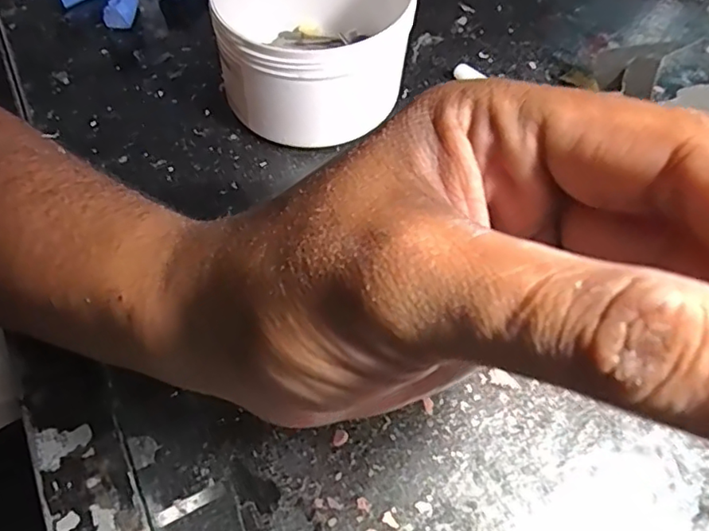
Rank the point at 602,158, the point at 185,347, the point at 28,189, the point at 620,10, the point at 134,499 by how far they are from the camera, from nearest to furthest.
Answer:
the point at 602,158 < the point at 185,347 < the point at 28,189 < the point at 134,499 < the point at 620,10

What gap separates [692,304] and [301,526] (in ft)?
0.51

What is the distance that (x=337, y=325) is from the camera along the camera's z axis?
0.345 ft

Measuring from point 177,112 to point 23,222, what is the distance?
0.15 metres

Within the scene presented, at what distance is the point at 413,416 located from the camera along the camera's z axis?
0.718 feet

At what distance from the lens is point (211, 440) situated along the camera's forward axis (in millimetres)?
208

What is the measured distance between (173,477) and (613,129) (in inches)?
6.91

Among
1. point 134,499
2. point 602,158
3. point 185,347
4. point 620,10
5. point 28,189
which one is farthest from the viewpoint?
point 620,10

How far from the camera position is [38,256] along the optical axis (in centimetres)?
15.4

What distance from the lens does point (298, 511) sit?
19.9 centimetres

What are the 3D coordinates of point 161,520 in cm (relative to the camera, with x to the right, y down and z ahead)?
(-6.6, 8.7, 19.5)

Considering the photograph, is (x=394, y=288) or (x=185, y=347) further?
(x=185, y=347)

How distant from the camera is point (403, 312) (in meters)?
0.10

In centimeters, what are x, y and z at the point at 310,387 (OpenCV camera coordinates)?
(-0.9, 2.4, 11.6)

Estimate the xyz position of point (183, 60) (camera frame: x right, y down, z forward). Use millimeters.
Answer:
(-96, -115, 310)

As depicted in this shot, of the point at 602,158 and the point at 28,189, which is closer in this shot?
the point at 602,158

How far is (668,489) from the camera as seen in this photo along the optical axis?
0.21m

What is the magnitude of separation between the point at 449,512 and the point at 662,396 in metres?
0.14

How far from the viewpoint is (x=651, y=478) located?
0.707 feet

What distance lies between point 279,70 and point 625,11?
9.06 inches

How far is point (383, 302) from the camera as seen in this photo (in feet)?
0.32

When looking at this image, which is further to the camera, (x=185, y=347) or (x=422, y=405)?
(x=422, y=405)

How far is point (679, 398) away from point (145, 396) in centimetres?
18.4
